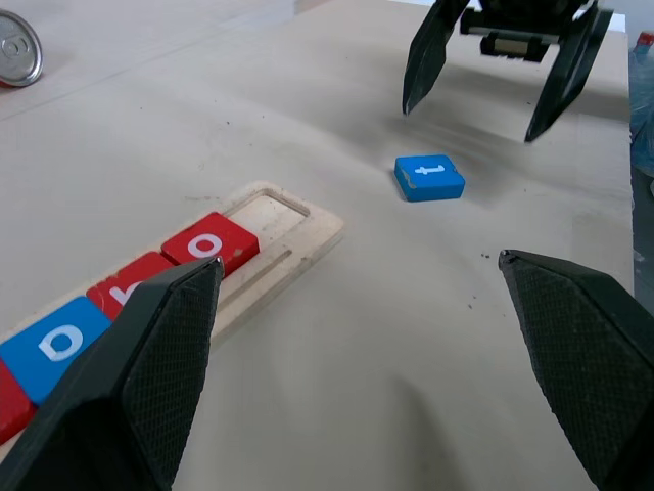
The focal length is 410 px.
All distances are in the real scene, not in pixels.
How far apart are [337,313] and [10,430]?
4.27 inches

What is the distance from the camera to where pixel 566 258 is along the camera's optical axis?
181 mm

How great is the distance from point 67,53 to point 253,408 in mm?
382

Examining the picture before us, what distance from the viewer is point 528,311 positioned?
0.09 meters

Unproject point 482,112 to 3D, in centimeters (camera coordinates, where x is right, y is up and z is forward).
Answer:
(11.1, 9.6, 28.7)

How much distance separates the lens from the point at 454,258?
180mm

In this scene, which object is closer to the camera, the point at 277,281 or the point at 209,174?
the point at 277,281

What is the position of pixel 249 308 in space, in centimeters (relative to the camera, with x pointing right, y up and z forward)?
(-3.0, -2.4, 15.5)

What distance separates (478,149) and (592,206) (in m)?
0.07

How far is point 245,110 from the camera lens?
279mm

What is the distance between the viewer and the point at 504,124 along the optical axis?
0.900 feet

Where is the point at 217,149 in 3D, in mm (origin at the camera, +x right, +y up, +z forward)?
(-66, 58, 243)

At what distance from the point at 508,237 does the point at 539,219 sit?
25mm

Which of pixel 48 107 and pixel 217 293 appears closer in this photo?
pixel 217 293

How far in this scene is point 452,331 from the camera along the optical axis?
150mm

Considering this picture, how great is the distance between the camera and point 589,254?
18.4cm

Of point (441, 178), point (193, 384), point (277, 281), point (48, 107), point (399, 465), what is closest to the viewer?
point (193, 384)

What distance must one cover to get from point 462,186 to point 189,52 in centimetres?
28.8

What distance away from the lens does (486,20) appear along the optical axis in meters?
0.23

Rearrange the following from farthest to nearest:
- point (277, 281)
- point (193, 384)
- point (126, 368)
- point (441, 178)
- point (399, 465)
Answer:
point (441, 178) > point (277, 281) > point (399, 465) > point (193, 384) > point (126, 368)

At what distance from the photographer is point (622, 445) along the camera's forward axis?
61mm

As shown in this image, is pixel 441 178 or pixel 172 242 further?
pixel 441 178

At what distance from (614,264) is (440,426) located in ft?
0.39
